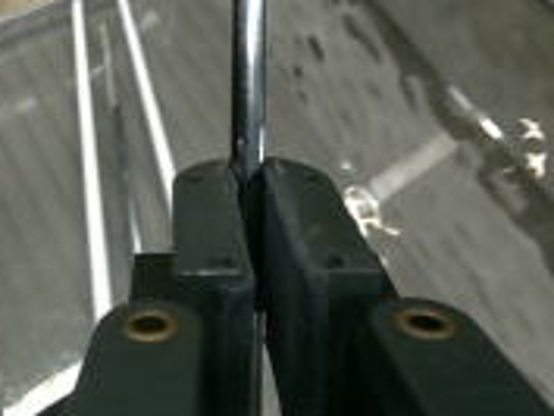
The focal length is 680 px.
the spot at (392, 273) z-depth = 24.7 cm.
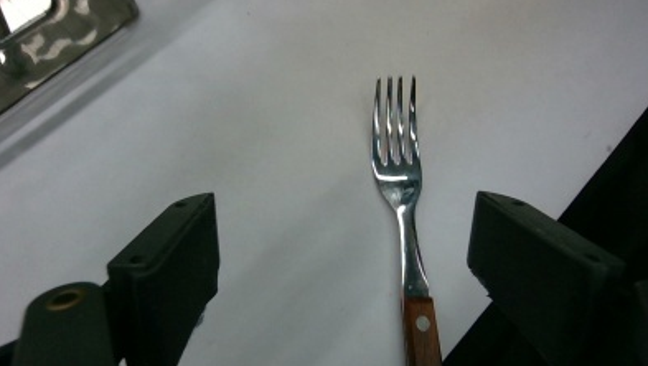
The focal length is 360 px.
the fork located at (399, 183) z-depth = 17.8 cm.
